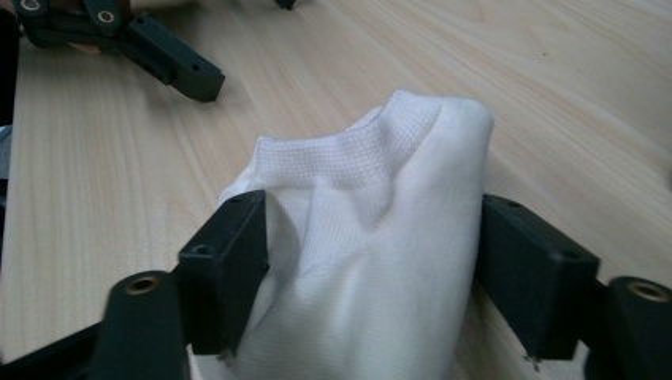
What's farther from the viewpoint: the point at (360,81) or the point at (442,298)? The point at (360,81).
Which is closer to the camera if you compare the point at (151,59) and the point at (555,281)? The point at (555,281).
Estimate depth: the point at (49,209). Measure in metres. 0.152 meters.
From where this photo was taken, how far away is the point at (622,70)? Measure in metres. 0.136 meters.
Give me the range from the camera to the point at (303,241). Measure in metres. 0.097 meters.
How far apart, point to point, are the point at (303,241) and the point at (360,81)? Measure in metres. 0.094 meters.
